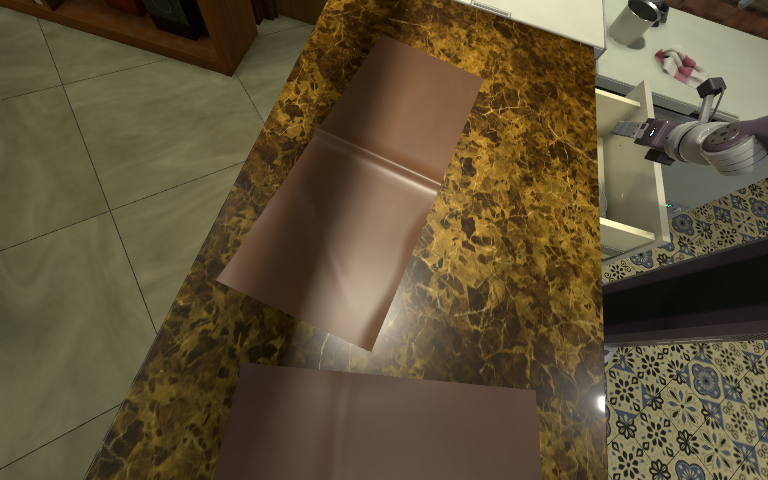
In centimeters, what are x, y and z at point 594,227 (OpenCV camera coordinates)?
(40.3, -2.4, 59.8)

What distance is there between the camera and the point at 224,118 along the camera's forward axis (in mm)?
1668

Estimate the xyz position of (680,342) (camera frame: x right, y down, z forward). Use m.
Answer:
(0.934, 0.323, 0.985)

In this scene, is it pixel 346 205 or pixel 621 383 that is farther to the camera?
pixel 621 383

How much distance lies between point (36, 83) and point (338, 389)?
7.457ft

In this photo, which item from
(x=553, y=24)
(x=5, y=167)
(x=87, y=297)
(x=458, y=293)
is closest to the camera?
(x=458, y=293)

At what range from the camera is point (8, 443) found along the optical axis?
3.525ft

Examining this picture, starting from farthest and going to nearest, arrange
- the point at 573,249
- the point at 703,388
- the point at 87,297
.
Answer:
the point at 703,388
the point at 87,297
the point at 573,249

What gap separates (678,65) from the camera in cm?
118.2

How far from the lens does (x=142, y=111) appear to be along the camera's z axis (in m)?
1.610

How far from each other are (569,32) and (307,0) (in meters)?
1.544

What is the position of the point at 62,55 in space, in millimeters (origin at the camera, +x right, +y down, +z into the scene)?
(-1706, -979, 1659)

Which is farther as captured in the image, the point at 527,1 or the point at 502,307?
the point at 527,1

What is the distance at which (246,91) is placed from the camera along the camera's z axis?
1753 millimetres

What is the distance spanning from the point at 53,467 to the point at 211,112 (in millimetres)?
1592

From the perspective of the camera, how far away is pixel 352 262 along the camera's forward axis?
50.1 centimetres

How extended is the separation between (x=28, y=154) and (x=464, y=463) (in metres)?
2.141

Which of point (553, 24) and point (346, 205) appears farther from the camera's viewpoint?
point (553, 24)

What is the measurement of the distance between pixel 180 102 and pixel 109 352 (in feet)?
4.107

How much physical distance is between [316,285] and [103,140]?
1.728 m

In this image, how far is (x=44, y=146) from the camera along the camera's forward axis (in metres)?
1.467

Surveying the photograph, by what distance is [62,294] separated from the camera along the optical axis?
1260 millimetres

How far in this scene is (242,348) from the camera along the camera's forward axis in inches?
17.09
